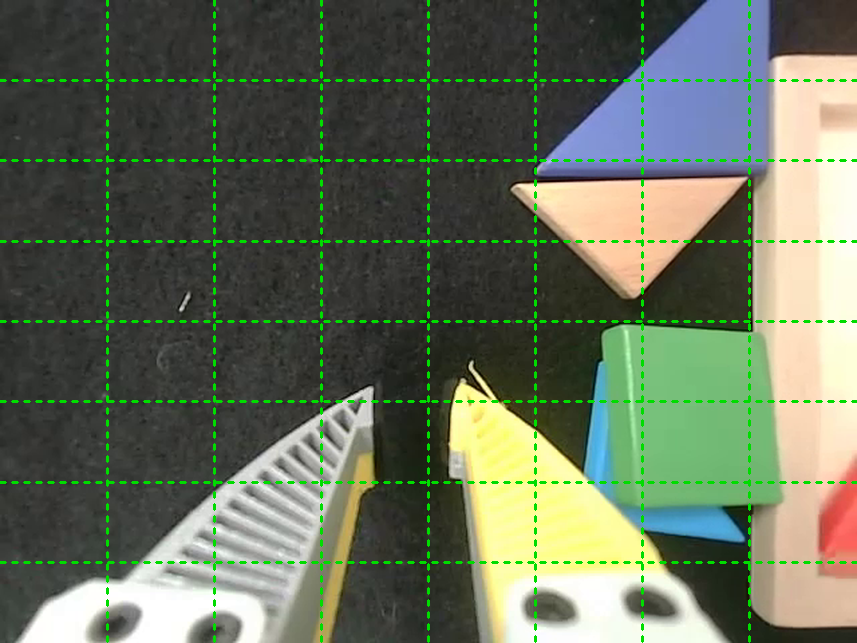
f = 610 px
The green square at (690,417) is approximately 3cm in width.
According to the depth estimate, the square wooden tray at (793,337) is 13cm from the camera.
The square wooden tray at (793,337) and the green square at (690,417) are 3cm apart.
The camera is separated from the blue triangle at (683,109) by 13cm.
